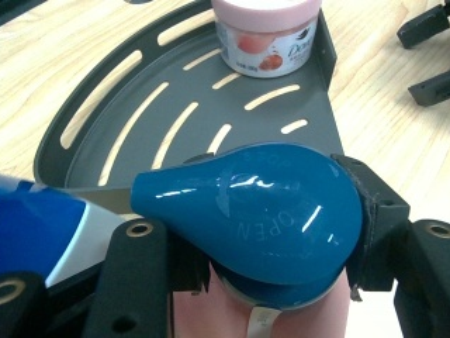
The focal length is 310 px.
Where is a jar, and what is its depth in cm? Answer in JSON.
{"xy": [269, 35], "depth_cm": 24.4}
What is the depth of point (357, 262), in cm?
8.2
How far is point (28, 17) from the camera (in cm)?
35.9
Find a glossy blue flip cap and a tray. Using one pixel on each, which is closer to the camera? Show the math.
Glossy blue flip cap: pixel (262, 211), depth ~ 7.3 cm
Tray: pixel (156, 111), depth ~ 27.4 cm
Depths: 7.3 < 27.4
Closer to the camera: glossy blue flip cap
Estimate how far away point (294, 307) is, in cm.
8.3
